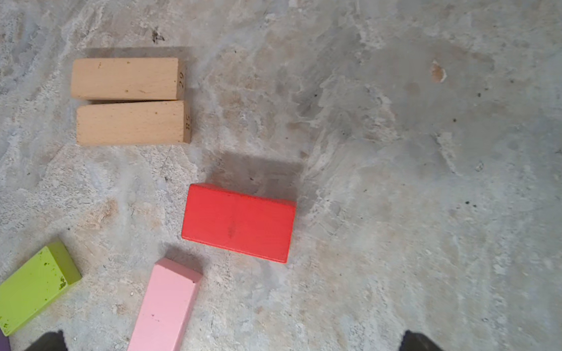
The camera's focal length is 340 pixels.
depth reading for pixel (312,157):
212 millimetres
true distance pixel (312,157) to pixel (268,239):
56 millimetres
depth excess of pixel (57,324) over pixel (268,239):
40 millimetres
